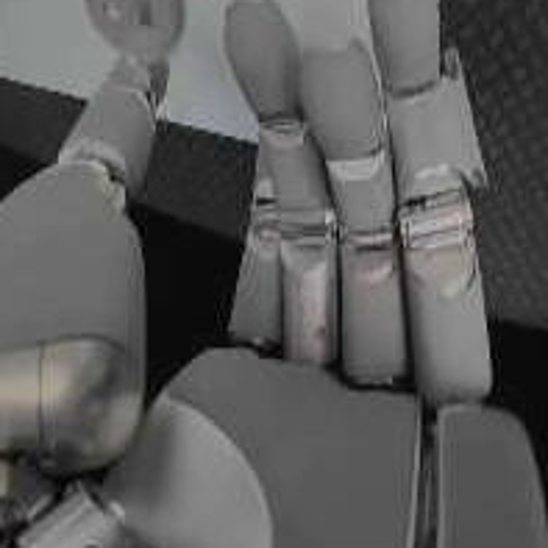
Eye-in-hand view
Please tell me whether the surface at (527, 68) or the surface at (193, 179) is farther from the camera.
The surface at (193, 179).
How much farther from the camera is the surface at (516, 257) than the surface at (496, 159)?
~4.3 centimetres.
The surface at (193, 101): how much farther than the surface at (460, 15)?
~7.9 centimetres.
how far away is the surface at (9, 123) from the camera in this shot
~35.5 centimetres.
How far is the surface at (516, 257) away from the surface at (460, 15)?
~13.7 centimetres.
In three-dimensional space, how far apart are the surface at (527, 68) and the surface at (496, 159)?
~4.7 centimetres.
